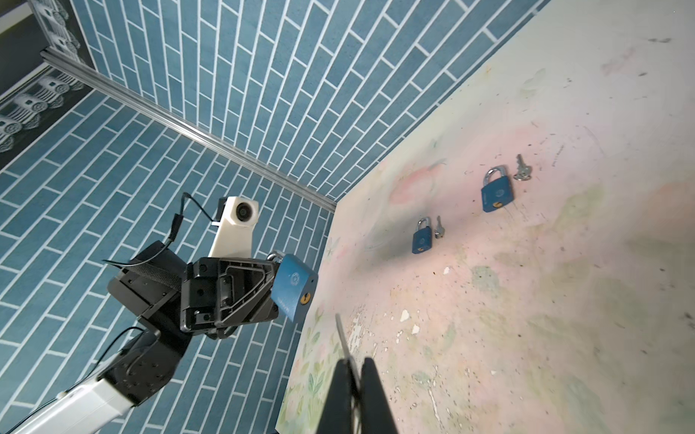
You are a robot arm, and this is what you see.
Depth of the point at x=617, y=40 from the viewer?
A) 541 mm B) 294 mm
B
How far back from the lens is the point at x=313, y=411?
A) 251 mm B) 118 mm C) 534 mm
C
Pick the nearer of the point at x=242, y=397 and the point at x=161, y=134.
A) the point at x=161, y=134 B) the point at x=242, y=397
B
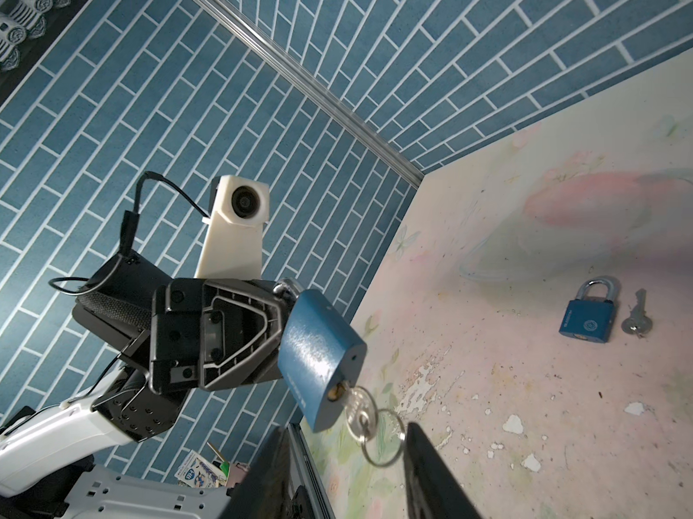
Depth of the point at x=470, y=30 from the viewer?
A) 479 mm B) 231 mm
A
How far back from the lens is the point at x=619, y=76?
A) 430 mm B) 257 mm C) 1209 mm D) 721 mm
A
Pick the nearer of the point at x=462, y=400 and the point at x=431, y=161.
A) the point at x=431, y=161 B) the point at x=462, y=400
B
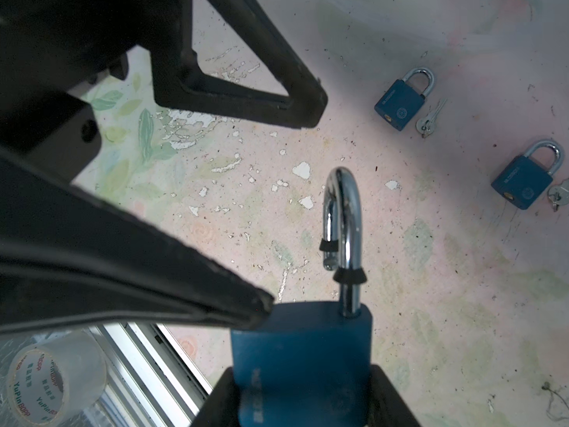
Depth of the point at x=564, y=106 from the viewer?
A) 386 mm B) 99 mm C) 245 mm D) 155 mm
C
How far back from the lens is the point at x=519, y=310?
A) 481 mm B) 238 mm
B
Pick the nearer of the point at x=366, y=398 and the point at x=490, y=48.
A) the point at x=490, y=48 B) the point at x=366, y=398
B
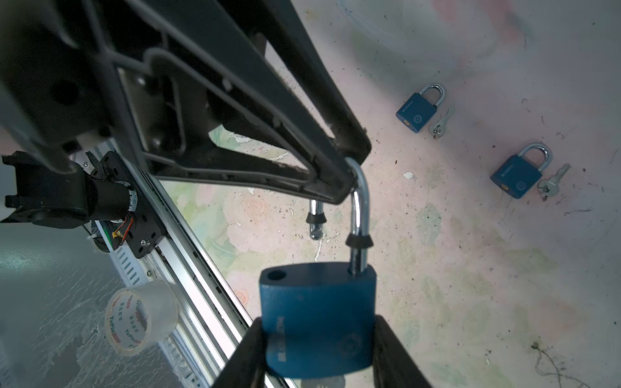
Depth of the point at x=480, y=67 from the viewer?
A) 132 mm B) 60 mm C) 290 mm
C
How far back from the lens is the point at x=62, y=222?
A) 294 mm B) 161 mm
A
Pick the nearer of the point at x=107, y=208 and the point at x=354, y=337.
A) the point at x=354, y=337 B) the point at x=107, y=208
A
